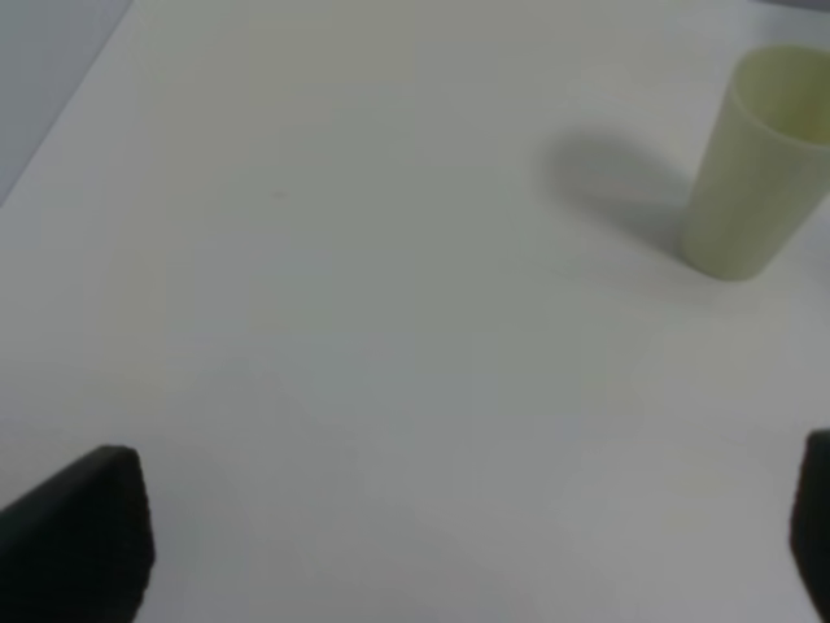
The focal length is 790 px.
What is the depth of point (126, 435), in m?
0.378
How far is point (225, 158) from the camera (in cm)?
51.3
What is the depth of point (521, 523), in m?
0.357
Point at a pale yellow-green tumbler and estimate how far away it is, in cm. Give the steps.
Position in the image: (760, 164)
Opposite edges: (729, 281), (810, 47)
Apparent span = sqrt((810 - 729)**2 + (281 - 47)**2) = 248 px
Physical span ~ 12.9 cm
Distance = focal length * physical span / apparent span = 790 * 12.9 / 248 = 41.1 cm
